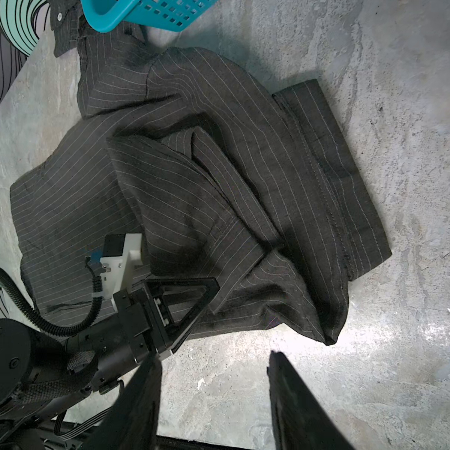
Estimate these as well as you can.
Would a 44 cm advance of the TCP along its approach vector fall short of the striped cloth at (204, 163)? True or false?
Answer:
False.
